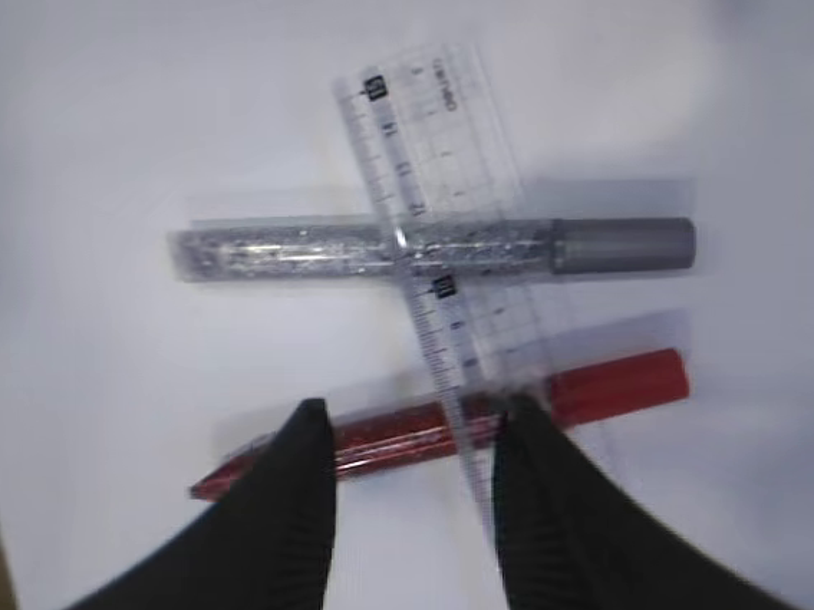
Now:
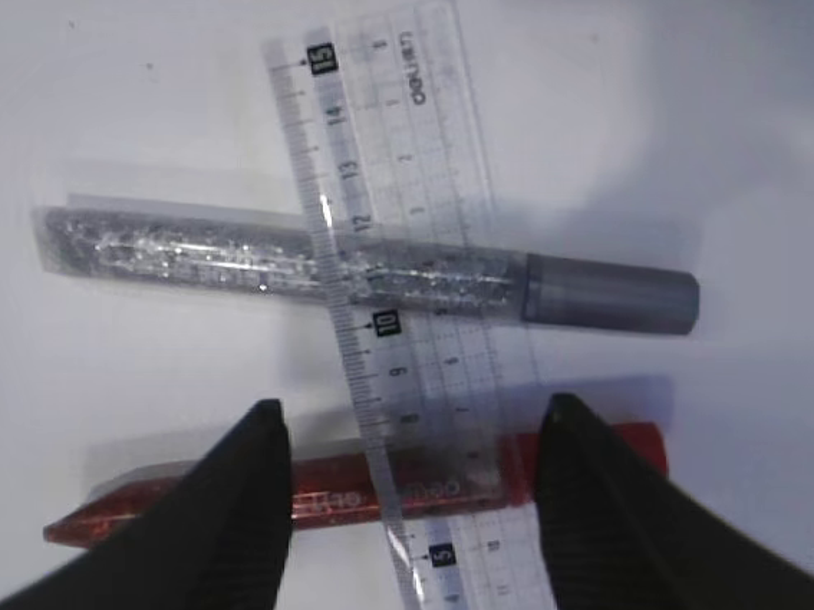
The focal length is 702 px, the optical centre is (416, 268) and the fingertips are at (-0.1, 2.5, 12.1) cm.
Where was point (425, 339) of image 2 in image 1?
[476, 296]
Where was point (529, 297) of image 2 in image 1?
[555, 253]
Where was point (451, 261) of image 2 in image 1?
[490, 232]
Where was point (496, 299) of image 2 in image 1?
[529, 257]
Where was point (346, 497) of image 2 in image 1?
[428, 434]
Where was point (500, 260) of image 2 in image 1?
[529, 227]
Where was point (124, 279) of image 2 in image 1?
[241, 278]
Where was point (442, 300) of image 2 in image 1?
[487, 263]
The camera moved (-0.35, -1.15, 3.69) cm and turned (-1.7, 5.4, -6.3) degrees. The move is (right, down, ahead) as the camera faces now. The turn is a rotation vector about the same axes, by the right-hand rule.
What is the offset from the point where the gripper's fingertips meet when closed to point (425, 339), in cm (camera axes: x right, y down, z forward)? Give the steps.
Match in image 1: (476, 296)
Lens distortion: small
Without the rotation = (476, 296) rotated by (1.7, -5.4, 6.3) degrees = (408, 278)
Parallax in y = 278 - 339 = -61 px
Pixels from centre = 278 - 268 = 10 px
Depth = (focal length × move down - pixels from centre × move ahead) / parallax = (702 × (-1.15) - 10 × 3.69) / (-61) = (-807.3 - 36.9) / (-61) = -844.2 / (-61) = 13.8 cm
Right of the camera = (x - centre x) × depth / focal length = (425 - 416) × 13.8 / 702 = 0.2 cm
Down from the camera = (y - centre y) × depth / focal length = (339 - 268) × 13.8 / 702 = 1.4 cm
Offset = (right, down, depth) - fingertips = (0.2, 1.4, 13.8) - (-0.1, 2.5, 12.1) = (0.3, -1.1, 1.7) cm
Would the fingertips close on that exact spot? no
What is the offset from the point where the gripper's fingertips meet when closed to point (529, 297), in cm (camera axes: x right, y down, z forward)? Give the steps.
Match in image 1: (555, 253)
Lens distortion: small
Without the rotation = (555, 253) rotated by (1.7, -5.4, 6.3) degrees = (489, 244)
Parallax in y = 244 - 297 = -53 px
Pixels from centre = 244 - 268 = -24 px
Depth = (focal length × move down - pixels from centre × move ahead) / parallax = (702 × (-1.15) - (-24) × 3.69) / (-53) = (-807.3 - (-88.56)) / (-53) = -718.74 / (-53) = 13.6 cm
Right of the camera = (x - centre x) × depth / focal length = (529 - 416) × 13.6 / 702 = 2.2 cm
Down from the camera = (y - centre y) × depth / focal length = (297 - 268) × 13.6 / 702 = 0.6 cm
Offset = (right, down, depth) - fingertips = (2.2, 0.6, 13.6) - (-0.1, 2.5, 12.1) = (2.3, -1.9, 1.5) cm
Would the fingertips close on that exact spot? no
